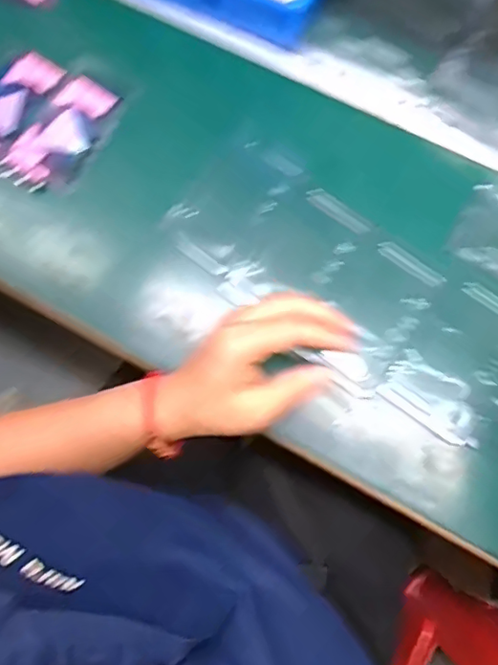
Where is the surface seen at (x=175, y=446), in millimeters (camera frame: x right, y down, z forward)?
(-51, 78, 395)

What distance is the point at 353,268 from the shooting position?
0.46 meters

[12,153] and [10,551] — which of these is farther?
[12,153]

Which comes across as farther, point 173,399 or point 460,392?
point 460,392

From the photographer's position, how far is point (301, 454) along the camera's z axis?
44.0 cm

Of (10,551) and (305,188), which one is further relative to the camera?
(305,188)

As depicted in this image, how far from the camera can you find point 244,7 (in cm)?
46.8

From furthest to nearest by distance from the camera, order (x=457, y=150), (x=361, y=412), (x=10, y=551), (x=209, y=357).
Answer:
(x=457, y=150), (x=361, y=412), (x=209, y=357), (x=10, y=551)

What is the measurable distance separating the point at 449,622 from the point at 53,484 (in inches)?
33.46

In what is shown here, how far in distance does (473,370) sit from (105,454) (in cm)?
28.8

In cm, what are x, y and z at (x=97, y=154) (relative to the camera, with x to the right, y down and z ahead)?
(-14.3, -16.8, 50.2)

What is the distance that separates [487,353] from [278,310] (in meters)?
0.20

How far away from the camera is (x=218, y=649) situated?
262 millimetres

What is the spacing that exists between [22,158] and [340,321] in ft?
1.05

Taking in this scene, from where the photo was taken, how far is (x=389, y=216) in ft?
1.52

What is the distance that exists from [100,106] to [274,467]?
39.9 centimetres

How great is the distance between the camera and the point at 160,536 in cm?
30.9

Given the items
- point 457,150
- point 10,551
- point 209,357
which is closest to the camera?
point 10,551

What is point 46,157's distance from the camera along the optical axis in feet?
1.58

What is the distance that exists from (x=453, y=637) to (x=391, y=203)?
2.557ft

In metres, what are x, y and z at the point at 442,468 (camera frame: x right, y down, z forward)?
(0.150, 0.104, 0.437)

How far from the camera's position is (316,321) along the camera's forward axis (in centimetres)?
36.5

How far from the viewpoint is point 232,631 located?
27.6cm
